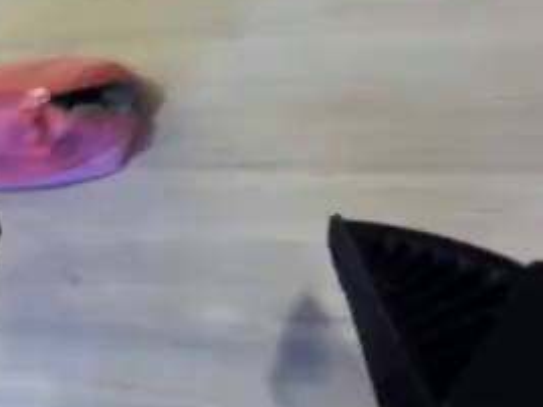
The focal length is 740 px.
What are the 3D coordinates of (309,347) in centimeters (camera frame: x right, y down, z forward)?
(2.0, 8.2, 43.3)

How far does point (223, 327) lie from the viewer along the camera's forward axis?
446 mm

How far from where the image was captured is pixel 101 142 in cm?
44.2

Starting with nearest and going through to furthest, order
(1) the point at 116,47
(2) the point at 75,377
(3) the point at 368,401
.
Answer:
(3) the point at 368,401 < (2) the point at 75,377 < (1) the point at 116,47

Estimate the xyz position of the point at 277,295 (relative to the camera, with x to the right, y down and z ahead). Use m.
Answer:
(0.002, 0.054, 0.443)

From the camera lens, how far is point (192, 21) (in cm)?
49.0

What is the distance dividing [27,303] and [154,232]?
9.9 centimetres

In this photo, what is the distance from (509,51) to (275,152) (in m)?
0.144

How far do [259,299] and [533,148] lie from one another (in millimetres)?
174

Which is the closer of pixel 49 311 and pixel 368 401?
pixel 368 401

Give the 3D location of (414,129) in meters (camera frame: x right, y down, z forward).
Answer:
(0.081, -0.043, 0.445)

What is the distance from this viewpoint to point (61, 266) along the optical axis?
0.475m

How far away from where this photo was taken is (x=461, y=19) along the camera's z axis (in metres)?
0.453

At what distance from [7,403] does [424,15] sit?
357 mm

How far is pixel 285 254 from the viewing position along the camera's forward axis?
0.446m

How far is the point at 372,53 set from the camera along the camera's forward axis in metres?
0.460

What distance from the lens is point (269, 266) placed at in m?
0.447

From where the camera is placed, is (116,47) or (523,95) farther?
(116,47)

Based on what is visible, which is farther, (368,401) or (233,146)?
(233,146)

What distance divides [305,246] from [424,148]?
89mm

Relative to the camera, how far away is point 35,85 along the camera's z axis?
408mm

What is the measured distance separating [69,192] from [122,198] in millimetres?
39

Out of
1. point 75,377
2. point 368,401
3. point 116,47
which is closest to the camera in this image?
point 368,401
